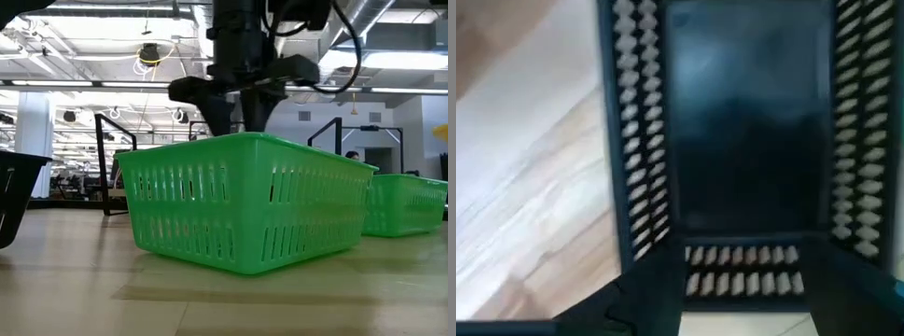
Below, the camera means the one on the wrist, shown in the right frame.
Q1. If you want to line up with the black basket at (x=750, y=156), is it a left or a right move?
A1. right

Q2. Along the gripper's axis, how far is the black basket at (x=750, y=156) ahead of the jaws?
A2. 0.084 meters

